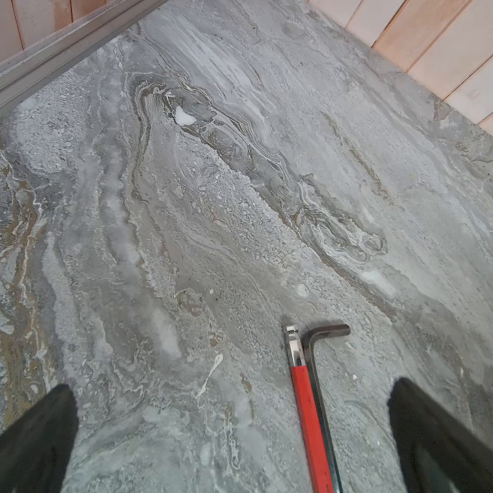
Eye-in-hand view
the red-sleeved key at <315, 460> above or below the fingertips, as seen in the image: below
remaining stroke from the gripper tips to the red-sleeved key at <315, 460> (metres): 0.06
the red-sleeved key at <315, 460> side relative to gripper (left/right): right
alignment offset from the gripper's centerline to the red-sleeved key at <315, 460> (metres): right 0.06 and down 0.14
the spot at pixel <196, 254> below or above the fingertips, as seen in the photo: above
